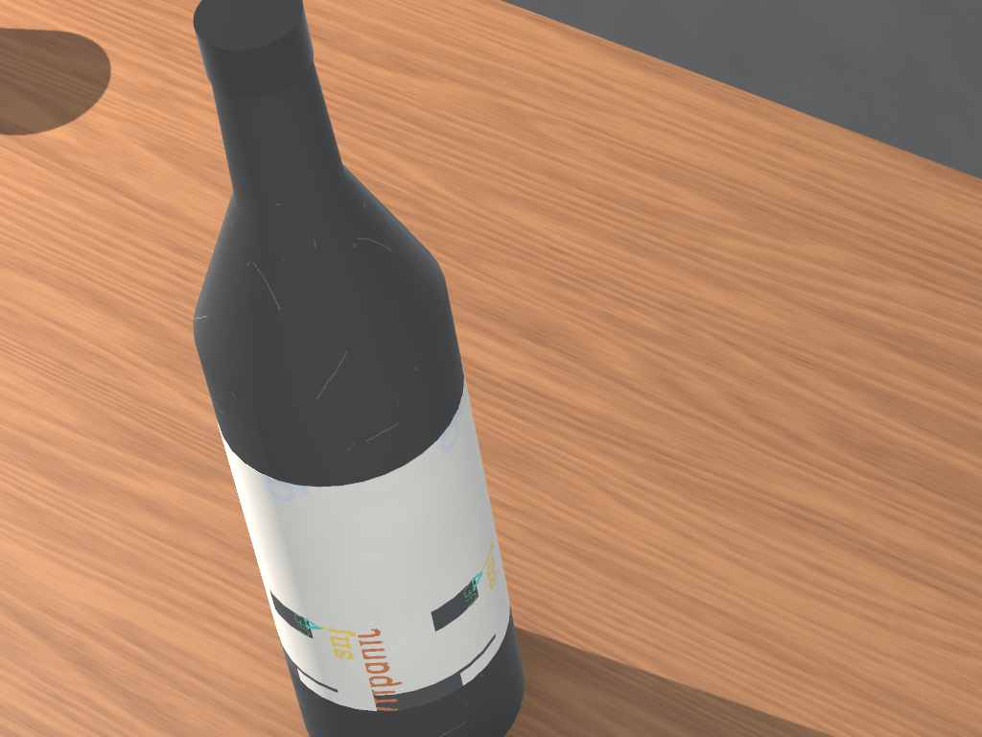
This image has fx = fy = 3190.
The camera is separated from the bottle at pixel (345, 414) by 36.2 inches.
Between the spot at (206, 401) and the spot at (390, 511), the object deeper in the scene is the spot at (206, 401).
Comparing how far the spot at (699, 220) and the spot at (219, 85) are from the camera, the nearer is the spot at (219, 85).
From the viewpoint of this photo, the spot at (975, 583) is 42.3 inches away.
